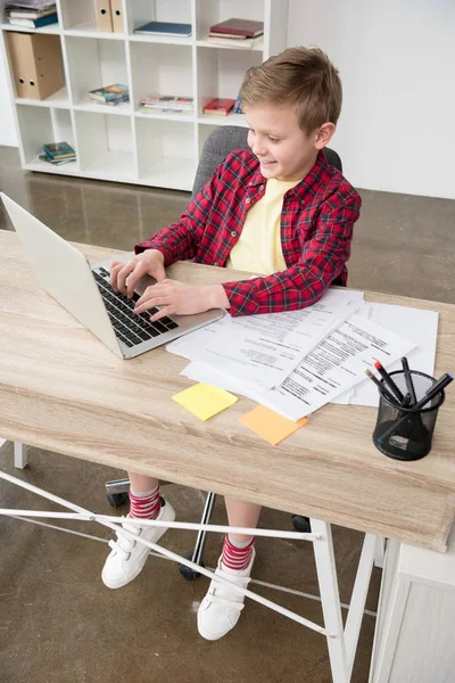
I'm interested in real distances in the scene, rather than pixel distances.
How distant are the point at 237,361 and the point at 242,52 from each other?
293 cm

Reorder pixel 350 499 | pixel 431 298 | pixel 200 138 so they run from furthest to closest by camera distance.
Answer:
pixel 200 138, pixel 431 298, pixel 350 499

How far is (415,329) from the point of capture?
4.03ft

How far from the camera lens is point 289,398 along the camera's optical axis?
40.7 inches

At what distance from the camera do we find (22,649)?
59.0 inches

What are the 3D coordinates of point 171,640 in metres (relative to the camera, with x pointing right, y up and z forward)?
(-0.13, -0.71, 1.52)

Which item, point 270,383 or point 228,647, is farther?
point 228,647

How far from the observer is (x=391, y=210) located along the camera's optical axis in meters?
3.61

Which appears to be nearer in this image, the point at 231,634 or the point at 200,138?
the point at 231,634

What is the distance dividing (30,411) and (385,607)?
76 centimetres

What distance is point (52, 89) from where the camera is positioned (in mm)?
3871

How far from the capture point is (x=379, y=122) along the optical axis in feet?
11.7

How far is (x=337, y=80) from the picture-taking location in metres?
1.36

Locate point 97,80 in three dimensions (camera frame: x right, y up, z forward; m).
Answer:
(-0.79, 1.59, 3.88)

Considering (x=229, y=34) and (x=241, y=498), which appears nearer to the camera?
(x=241, y=498)

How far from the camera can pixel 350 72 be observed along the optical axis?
3471 millimetres

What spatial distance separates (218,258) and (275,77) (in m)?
0.45

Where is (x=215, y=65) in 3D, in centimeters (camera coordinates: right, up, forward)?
(-7, 156, 360)

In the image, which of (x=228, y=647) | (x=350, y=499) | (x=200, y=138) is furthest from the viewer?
(x=200, y=138)

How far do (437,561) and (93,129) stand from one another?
3694 mm

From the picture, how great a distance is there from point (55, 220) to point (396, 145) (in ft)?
6.46

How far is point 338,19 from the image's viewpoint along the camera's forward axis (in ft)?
11.0

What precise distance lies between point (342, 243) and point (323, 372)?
40cm
